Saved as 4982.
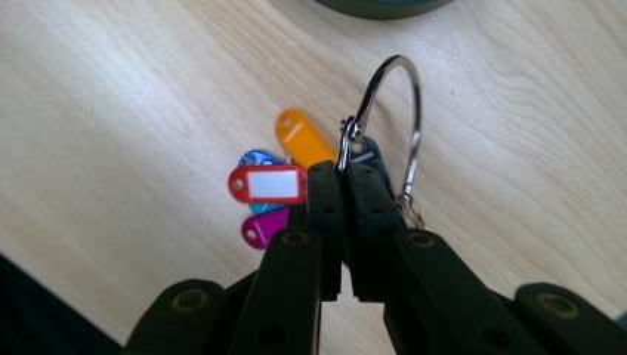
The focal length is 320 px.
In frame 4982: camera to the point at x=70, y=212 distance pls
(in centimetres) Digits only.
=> 19
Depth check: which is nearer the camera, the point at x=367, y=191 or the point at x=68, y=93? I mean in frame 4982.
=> point at x=367, y=191
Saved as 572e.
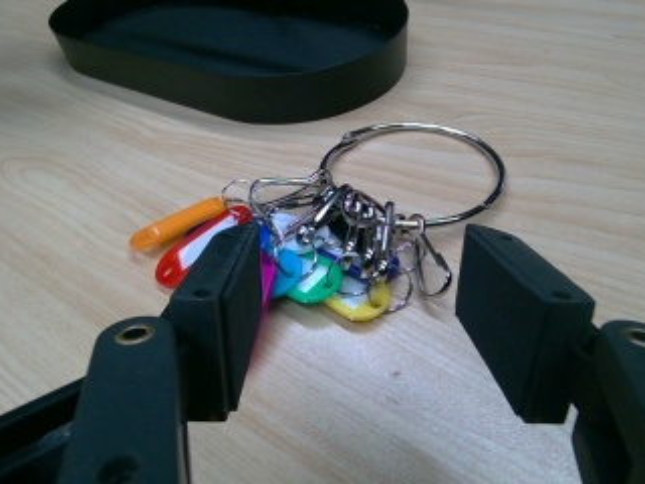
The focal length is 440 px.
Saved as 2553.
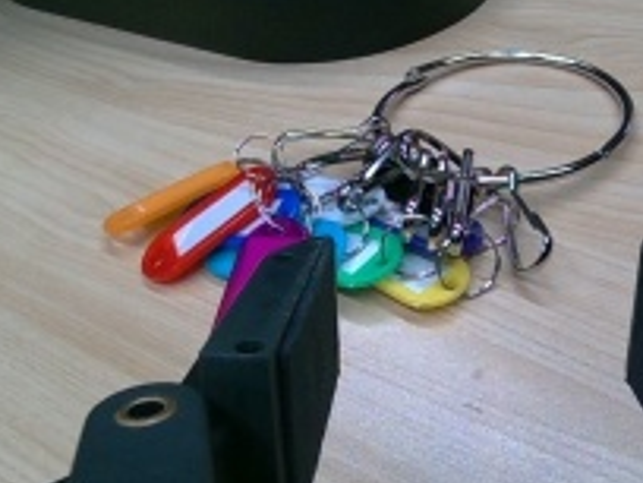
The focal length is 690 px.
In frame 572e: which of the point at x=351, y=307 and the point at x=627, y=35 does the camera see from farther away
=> point at x=627, y=35
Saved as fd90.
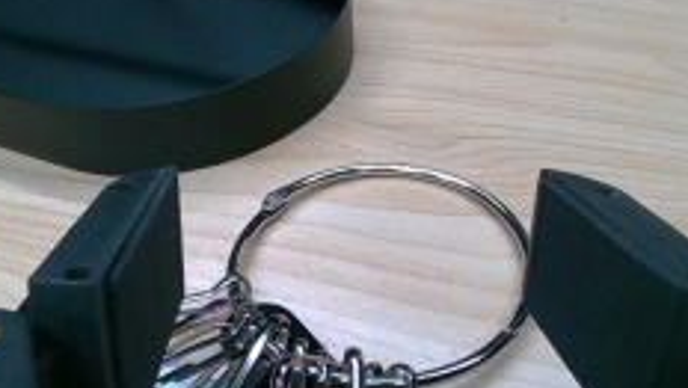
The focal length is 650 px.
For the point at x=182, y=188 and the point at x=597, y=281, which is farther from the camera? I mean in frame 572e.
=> point at x=182, y=188
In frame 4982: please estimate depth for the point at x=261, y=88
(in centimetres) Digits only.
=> 17
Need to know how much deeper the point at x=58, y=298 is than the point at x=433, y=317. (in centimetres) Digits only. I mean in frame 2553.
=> 4
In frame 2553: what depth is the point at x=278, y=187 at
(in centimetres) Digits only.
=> 20
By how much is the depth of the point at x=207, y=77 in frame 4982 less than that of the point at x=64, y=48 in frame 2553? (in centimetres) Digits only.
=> 16
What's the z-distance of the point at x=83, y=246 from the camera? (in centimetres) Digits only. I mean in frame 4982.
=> 19
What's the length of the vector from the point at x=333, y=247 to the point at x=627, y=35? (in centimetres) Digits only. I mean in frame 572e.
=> 28
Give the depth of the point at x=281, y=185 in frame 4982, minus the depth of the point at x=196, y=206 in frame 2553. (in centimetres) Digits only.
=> -4
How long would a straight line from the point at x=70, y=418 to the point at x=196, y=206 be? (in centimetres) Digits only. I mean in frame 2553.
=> 7
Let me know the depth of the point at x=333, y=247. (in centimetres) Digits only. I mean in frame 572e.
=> 17
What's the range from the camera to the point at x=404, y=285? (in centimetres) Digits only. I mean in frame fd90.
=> 18
